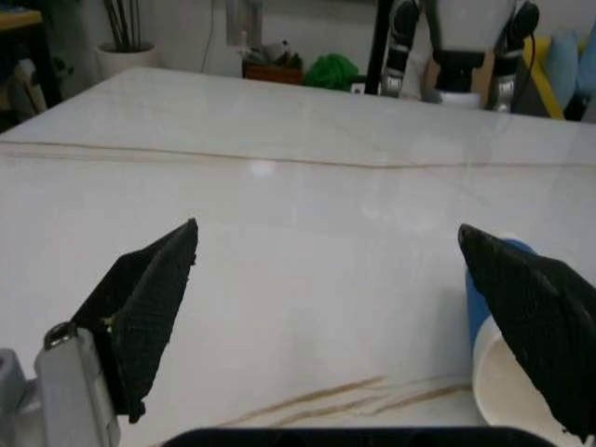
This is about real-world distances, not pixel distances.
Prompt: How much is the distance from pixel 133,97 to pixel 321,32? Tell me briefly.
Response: Straight-line distance, pixel 133,97 to pixel 321,32: 1729 mm.

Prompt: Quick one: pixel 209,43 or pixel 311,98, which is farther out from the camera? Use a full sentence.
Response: Measured from the camera, the farther of pixel 311,98 and pixel 209,43 is pixel 209,43.

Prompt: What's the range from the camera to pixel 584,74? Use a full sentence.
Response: The camera sees pixel 584,74 at a depth of 1731 mm.

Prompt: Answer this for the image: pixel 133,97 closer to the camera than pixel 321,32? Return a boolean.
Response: true

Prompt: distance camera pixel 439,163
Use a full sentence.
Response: From the lens, pixel 439,163 is about 492 mm away.

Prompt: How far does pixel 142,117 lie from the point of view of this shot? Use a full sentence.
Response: Pixel 142,117 has a depth from the camera of 530 mm.

